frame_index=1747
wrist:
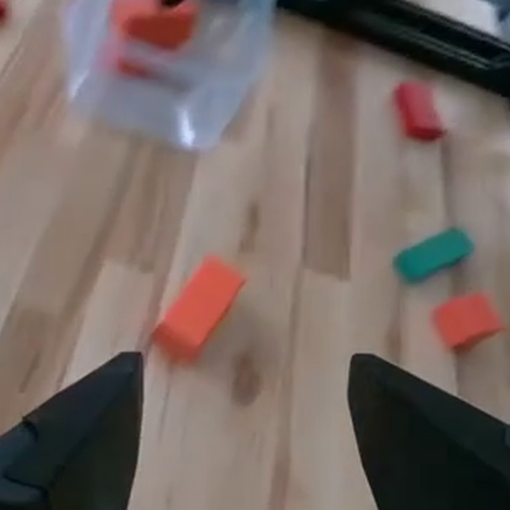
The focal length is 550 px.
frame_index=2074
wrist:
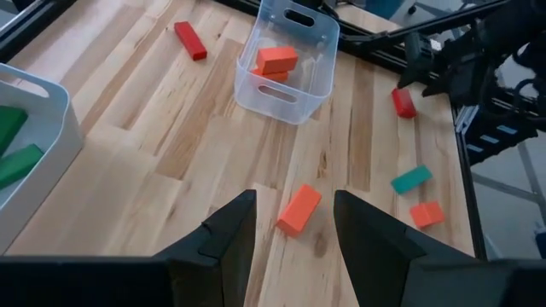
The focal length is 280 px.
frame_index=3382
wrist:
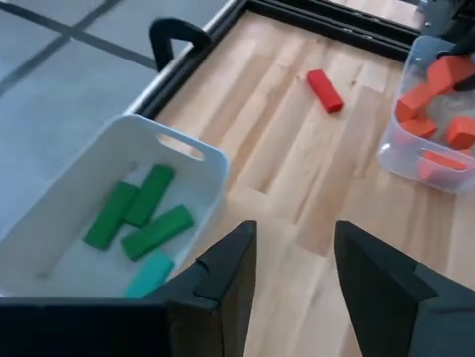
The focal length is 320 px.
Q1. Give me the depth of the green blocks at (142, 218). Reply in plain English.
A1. 0.347 m, roughly.

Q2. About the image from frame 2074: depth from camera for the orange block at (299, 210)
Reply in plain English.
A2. The camera is 0.347 m from the orange block at (299, 210).

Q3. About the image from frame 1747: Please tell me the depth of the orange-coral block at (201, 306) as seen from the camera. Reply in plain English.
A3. Roughly 0.334 m.

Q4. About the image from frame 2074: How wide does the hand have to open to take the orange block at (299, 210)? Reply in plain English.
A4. Best guess: 0.031 m.

